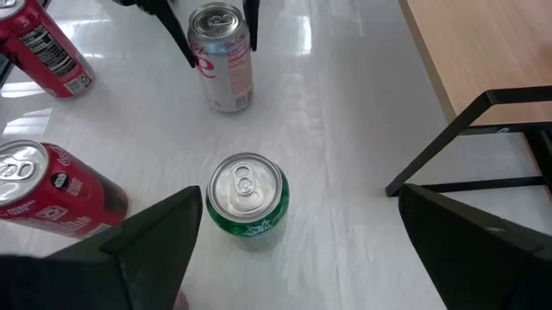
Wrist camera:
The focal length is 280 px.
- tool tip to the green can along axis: 8.5 cm
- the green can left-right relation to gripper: left
